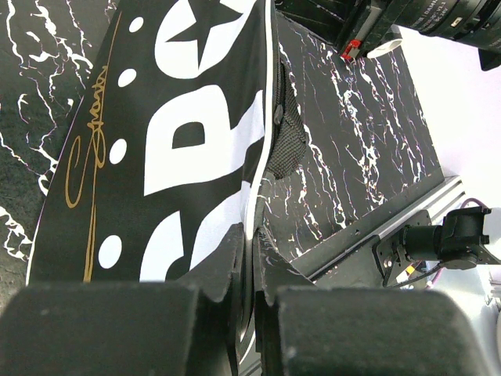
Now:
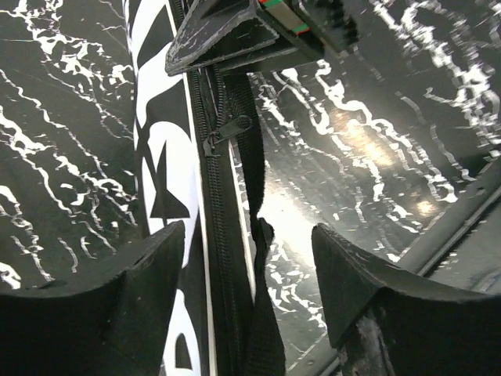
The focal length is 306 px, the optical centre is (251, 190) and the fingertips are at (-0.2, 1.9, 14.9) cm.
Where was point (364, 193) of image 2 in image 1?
[292, 192]
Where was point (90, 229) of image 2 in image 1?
[37, 91]
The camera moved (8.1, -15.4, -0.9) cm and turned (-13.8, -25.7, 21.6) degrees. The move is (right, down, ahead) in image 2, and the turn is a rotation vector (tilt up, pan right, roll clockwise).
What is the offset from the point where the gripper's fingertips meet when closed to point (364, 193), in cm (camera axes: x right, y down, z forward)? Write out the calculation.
In image 1: (292, 192)
Lens distortion: small
With the camera's turn undone = (292, 192) rotated by (13.8, 25.7, -21.6) degrees = (435, 62)
Shift in y = 62 - 193 = -131 px
Pixels from centre = 62 - 190 = -128 px
Depth = (focal length * move down - pixels from centre * move ahead) / shift = (306 * (-15.4) - (-128) * (-0.9)) / (-131) = (-4712.4 - 115.2) / (-131) = -4827.6 / (-131) = 36.9 cm
Right of the camera = (x - centre x) * depth / focal length = (364 - 251) * 36.9 / 306 = 13.6 cm
Down from the camera = (y - centre y) * depth / focal length = (193 - 190) * 36.9 / 306 = 0.4 cm
Offset = (right, down, depth) - fingertips = (13.6, 0.4, 36.9) - (-0.2, 1.9, 14.9) = (13.8, -1.5, 22.0) cm
Between the fingers? no
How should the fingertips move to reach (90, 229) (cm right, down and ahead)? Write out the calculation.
In image 1: (37, 91)
Lens distortion: small
With the camera's turn undone = (37, 91) rotated by (13.8, 25.7, -21.6) degrees = (161, 87)
Shift in y = 87 - 229 = -142 px
Pixels from centre = 87 - 190 = -103 px
Depth = (focal length * move down - pixels from centre * move ahead) / shift = (306 * (-15.4) - (-103) * (-0.9)) / (-142) = (-4712.4 - 92.7) / (-142) = -4805.1 / (-142) = 33.8 cm
Right of the camera: about -18.0 cm
Down from the camera: about 4.4 cm
Offset = (right, down, depth) - fingertips = (-18.0, 4.4, 33.8) - (-0.2, 1.9, 14.9) = (-17.8, 2.5, 18.9) cm
Between the fingers? no
